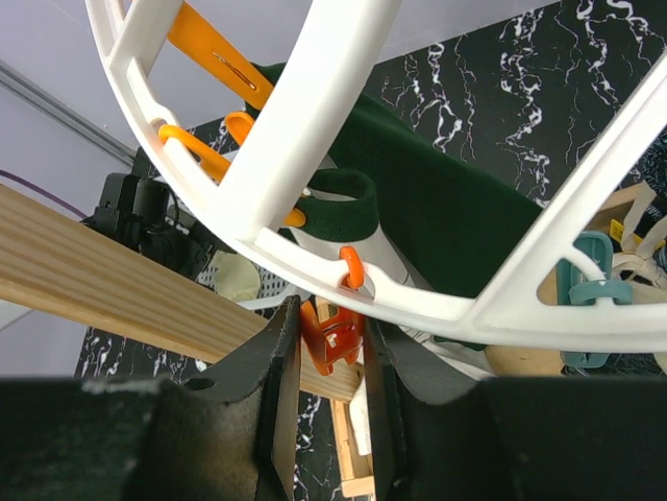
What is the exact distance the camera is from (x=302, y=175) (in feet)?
0.417

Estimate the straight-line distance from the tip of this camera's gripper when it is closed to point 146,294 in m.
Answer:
0.138

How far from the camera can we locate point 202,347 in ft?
0.868

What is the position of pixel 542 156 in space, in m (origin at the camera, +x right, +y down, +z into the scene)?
(0.272, -0.131, 0.538)

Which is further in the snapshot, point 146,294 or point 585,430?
point 146,294

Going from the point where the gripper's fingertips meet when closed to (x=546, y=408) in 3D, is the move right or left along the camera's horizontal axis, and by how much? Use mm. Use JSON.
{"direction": "right", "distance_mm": 19}

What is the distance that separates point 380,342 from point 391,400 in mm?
29

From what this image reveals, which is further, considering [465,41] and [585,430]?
[465,41]

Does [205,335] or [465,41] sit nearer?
[205,335]

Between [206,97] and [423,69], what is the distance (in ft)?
1.461

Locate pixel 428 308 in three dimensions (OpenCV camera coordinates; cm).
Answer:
(2.4, 1.4, 11.0)

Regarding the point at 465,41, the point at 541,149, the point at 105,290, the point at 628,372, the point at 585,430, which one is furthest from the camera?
the point at 465,41

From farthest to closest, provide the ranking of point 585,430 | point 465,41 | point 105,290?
1. point 465,41
2. point 105,290
3. point 585,430

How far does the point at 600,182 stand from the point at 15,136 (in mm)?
991

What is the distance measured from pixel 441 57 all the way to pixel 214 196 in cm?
66.2

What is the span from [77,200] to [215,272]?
41.7 centimetres

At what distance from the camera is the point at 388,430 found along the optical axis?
76mm

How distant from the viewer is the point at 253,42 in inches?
28.15

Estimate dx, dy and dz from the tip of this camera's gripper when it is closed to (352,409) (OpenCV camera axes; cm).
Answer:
(1.9, 15.7, 31.7)

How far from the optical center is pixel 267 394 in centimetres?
7.4

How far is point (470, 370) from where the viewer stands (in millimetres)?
426

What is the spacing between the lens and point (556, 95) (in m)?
0.563

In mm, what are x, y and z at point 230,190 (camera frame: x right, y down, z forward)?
(-34, -20, 129)

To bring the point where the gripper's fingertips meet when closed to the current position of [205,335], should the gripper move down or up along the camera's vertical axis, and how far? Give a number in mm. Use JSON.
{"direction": "down", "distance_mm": 34}

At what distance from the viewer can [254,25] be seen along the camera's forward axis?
0.686m

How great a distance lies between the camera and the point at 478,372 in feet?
1.396
